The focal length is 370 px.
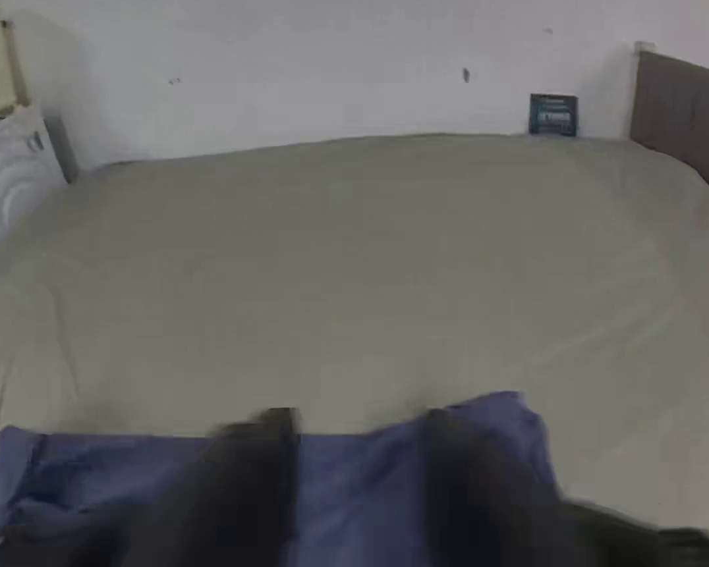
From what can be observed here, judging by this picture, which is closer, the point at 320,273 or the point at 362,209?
the point at 320,273

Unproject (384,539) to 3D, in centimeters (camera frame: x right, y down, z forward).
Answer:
(2.3, 20.9, 26.0)

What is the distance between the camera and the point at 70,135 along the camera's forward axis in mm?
1214

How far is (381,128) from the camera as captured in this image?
45.02 inches

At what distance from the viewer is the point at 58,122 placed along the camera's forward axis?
1173 millimetres

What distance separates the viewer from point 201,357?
1.459ft

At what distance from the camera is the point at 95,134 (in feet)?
3.971

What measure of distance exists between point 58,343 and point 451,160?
3.014 feet

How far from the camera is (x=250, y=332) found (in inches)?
18.69

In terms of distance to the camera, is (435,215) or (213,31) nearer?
(435,215)

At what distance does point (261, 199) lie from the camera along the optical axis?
0.792 m

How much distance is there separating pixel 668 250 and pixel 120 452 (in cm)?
83.4

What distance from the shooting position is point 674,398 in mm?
314

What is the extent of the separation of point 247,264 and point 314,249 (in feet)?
0.373

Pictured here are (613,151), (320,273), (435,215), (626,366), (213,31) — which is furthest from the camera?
(213,31)

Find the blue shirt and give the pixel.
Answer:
(359,513)

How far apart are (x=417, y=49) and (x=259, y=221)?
0.749 meters

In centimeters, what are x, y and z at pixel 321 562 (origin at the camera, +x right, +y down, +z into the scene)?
(-2.8, 22.5, 24.8)
